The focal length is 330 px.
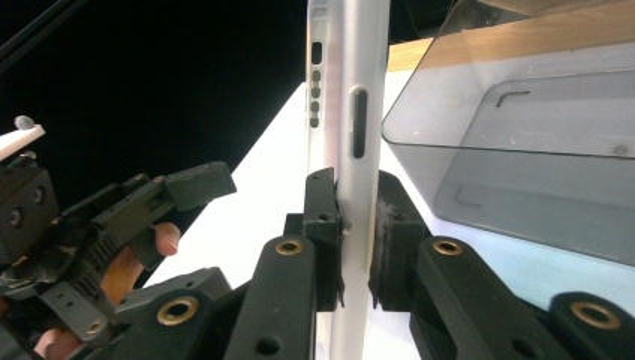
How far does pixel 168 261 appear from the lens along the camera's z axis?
1.551 ft

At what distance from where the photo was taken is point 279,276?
64 millimetres

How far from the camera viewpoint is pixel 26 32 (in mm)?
630

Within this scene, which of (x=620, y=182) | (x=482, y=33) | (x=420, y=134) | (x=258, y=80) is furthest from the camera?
(x=258, y=80)

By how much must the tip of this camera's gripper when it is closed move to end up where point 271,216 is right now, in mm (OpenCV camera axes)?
(-64, 39, 289)

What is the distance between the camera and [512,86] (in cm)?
31.3

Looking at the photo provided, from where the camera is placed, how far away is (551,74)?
296 mm

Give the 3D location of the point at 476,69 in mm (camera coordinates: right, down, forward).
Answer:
(153, -105, 309)

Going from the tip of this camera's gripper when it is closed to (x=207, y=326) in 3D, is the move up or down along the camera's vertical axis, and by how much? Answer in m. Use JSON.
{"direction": "down", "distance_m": 0.019}

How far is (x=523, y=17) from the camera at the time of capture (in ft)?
0.90

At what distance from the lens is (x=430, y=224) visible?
27.1 centimetres

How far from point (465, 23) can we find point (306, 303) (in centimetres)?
29.4

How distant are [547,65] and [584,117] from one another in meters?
0.08

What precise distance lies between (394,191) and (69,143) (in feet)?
2.70

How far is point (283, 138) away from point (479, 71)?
290 mm

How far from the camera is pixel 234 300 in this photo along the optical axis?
2.63 inches

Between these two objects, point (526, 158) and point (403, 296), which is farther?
point (526, 158)

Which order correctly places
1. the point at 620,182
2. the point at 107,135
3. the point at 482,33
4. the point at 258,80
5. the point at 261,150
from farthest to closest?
the point at 258,80, the point at 107,135, the point at 261,150, the point at 482,33, the point at 620,182

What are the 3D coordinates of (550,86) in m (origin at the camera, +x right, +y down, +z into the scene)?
(0.208, -0.083, 0.288)

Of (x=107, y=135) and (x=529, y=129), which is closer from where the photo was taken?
(x=529, y=129)

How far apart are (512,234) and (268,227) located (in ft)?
0.85

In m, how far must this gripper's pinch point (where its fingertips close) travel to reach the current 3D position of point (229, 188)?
0.13

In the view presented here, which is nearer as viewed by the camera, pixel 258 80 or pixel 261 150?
pixel 261 150

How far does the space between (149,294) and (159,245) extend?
82mm

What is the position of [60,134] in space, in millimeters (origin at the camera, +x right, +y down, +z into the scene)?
(-543, -96, 684)

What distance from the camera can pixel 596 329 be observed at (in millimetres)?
53

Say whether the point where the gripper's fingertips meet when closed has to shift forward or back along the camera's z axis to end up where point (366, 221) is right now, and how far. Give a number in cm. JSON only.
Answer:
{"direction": "back", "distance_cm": 2.8}
